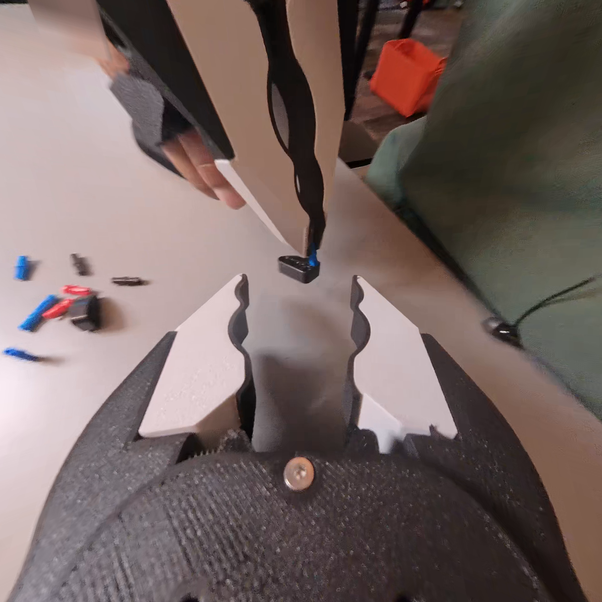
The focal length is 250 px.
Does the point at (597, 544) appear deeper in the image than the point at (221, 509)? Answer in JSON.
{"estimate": true}
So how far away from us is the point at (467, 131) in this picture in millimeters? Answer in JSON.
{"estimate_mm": 167}
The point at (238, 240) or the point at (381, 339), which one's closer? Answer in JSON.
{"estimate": "point at (381, 339)"}
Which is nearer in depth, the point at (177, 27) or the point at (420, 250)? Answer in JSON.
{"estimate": "point at (177, 27)"}
